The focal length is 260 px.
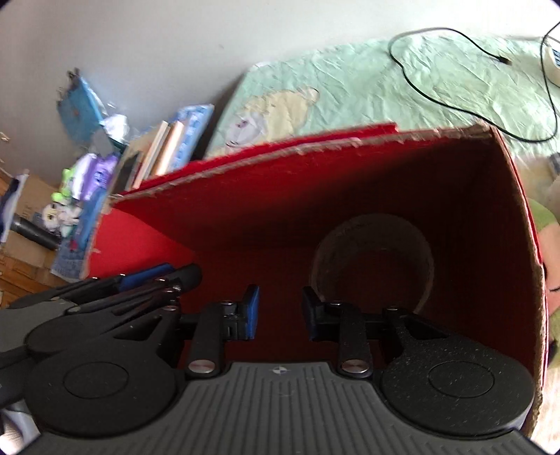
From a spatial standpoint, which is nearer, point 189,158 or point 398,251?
point 398,251

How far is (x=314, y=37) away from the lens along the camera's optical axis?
395 mm

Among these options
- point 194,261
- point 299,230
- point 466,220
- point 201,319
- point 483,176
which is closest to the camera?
point 201,319

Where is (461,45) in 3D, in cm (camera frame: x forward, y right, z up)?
(27.9, 30.5, 30.6)

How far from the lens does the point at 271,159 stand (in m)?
0.135

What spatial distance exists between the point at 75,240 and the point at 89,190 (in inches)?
5.13

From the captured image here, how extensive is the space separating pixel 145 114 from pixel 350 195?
2.331 feet

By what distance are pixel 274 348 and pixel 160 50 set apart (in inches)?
24.35

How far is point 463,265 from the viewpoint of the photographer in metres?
0.152

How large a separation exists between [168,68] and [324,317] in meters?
0.639

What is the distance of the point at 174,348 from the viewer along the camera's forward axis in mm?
73

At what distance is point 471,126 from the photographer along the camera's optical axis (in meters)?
0.092

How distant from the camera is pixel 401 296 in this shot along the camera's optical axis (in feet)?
0.552

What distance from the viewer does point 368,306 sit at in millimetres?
177

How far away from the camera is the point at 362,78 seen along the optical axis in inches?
12.91

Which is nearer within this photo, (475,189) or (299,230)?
(475,189)

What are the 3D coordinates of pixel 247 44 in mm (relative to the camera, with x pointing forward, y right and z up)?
(430, -68, 367)

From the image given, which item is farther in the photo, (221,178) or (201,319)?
(221,178)

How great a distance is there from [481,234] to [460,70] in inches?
12.13

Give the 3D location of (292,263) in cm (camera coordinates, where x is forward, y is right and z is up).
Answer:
(24.5, 1.0, -3.5)

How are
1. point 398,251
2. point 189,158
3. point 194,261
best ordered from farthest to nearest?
point 189,158, point 194,261, point 398,251

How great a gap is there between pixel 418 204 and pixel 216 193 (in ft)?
0.443

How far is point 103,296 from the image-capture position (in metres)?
0.149
